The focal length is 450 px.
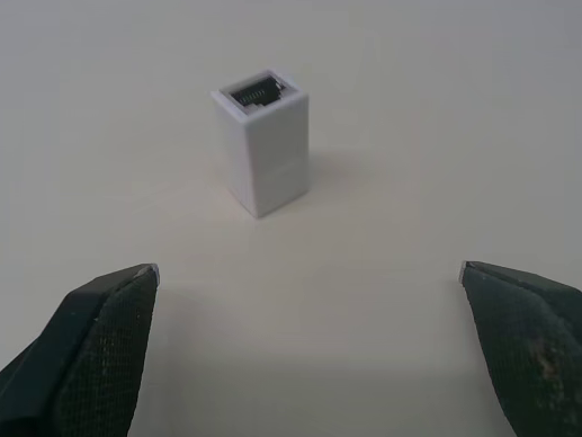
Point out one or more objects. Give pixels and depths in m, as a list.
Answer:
- white coupler (261, 139): 0.110 m

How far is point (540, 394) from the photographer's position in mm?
70

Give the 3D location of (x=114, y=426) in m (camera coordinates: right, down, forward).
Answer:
(-0.029, 0.034, 0.070)

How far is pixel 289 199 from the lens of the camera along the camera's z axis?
13.4cm

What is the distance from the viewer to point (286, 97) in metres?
0.11

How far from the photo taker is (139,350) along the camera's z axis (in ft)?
0.27

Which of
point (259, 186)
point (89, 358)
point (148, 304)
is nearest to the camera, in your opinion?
point (89, 358)

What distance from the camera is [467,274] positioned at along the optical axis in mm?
99

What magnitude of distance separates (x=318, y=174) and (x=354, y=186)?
0.01m

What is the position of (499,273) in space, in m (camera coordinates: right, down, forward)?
(0.041, 0.011, 0.087)

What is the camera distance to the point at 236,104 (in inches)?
4.29

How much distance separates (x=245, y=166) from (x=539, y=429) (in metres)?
0.08

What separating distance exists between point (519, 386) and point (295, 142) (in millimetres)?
76

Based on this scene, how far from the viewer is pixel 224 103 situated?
0.357ft

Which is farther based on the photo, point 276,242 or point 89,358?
point 276,242

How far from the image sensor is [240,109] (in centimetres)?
10.7

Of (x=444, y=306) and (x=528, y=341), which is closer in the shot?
(x=528, y=341)
